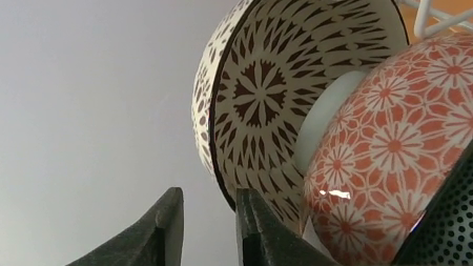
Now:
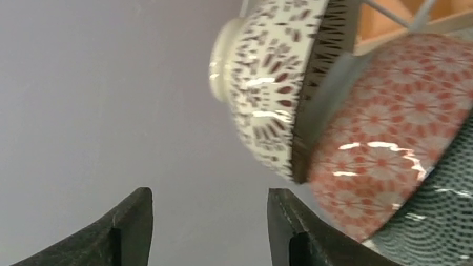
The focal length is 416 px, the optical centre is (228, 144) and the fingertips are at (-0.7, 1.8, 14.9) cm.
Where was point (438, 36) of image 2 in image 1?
[458, 35]
